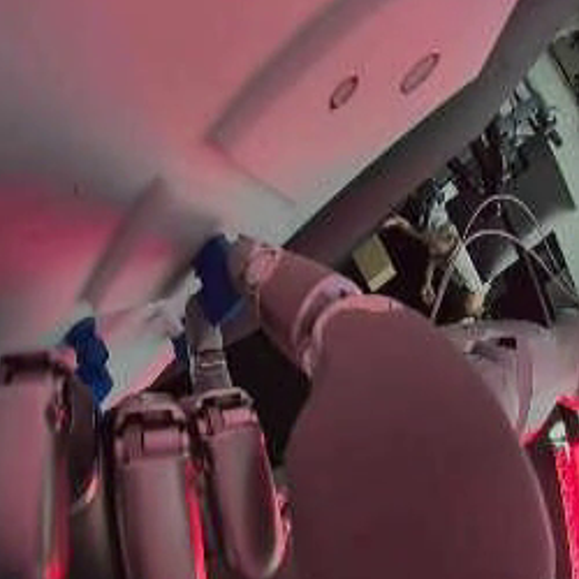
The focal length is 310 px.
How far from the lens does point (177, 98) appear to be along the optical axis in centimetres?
7.0

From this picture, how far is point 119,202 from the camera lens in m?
0.082

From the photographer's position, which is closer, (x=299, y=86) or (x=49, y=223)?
(x=49, y=223)

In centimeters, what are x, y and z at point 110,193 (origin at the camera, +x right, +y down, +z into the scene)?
(-4.8, -2.2, 7.7)

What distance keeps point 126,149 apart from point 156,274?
0.214ft

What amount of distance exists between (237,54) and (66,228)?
5.7 cm

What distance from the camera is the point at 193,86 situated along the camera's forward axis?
0.071 m

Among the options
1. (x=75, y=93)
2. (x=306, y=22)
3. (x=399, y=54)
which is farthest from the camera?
(x=399, y=54)

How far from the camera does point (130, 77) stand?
5.6 cm

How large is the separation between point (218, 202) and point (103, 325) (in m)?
0.072

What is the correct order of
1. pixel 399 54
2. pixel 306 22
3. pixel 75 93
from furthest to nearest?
pixel 399 54 → pixel 306 22 → pixel 75 93

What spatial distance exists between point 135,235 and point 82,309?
0.038 metres

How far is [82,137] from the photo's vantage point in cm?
5.7

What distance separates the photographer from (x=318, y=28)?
0.260 ft

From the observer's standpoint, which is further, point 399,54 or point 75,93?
point 399,54

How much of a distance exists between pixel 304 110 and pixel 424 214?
1339 mm

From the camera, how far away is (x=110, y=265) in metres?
0.098

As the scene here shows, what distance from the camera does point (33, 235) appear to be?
6.4 centimetres

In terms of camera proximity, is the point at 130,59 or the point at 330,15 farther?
the point at 330,15

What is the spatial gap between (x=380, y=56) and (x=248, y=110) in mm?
50

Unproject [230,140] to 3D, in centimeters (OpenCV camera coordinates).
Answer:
(-1.8, -3.7, 9.2)

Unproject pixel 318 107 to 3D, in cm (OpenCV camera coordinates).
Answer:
(1.0, -5.2, 10.6)

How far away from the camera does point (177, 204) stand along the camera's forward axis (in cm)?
10.5
